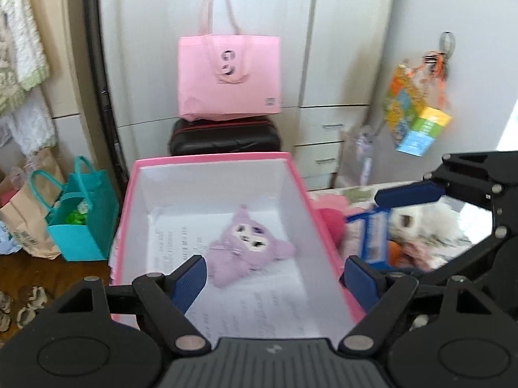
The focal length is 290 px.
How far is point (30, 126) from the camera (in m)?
0.753
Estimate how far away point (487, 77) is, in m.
0.586
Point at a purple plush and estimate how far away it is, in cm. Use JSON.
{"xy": [244, 248], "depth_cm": 34.6}
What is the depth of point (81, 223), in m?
0.792
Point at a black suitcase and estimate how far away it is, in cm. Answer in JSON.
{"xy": [255, 134], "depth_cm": 87.7}
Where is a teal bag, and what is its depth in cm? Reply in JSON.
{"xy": [80, 243], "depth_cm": 76.9}
